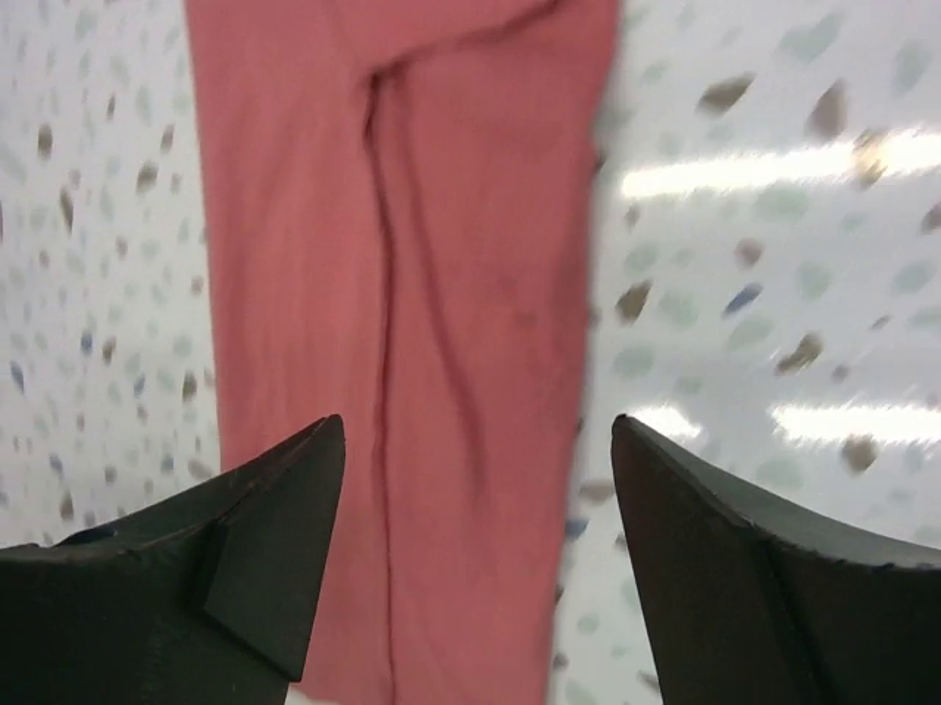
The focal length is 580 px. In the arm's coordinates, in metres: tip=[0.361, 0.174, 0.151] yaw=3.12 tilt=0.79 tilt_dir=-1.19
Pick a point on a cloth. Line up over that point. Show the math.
Cloth: at (400, 160)
Spot straight below the gripper: (589, 355)
Offset right in the picture ≈ -0.096 m
Offset up in the picture ≈ 0.095 m
Picture right, in the arm's axes = (cos(yaw), sin(yaw)) = (cos(3.12), sin(3.12)) = (-1.000, 0.022)
Picture up, in the arm's axes = (-sin(yaw), cos(yaw)) = (-0.022, -1.000)
Move = offset right · picture right + offset up · picture up = -0.096 · (-1.000, 0.022) + 0.095 · (-0.022, -1.000) = (0.094, -0.097) m
Goal = tip + move = (0.361, 0.174) + (0.094, -0.097) = (0.455, 0.077) m
Length of the move = √(0.094² + (-0.097)²) = 0.135 m
Lined up to begin with (within 0.02 m)? 0.135 ≥ 0.02, so no
